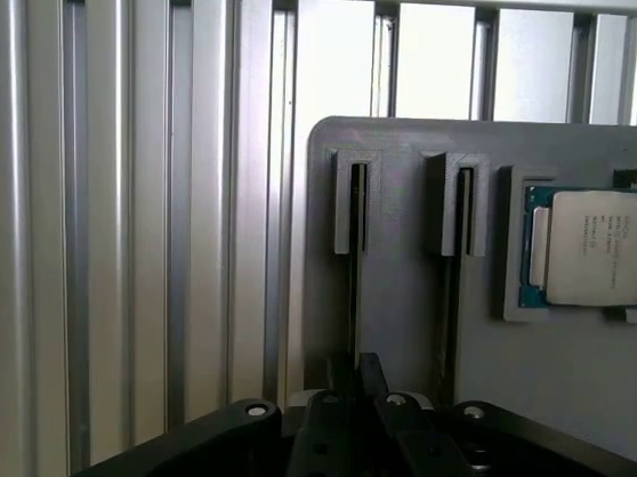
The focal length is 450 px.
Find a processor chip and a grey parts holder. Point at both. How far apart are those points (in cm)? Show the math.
Processor chip: at (593, 241), depth ≈ 15.9 cm
Grey parts holder: at (585, 370), depth ≈ 17.6 cm
Gap in the image plane ≈ 5.2 cm
Depth gap = 17.6 - 15.9 = 1.7 cm
Straight-line distance = √(gap in the image plane² + depth gap²) = √(5.2² + 1.7²) = 5.5 cm
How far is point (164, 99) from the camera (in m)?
0.17
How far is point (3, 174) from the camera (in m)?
0.17
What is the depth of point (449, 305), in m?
0.17
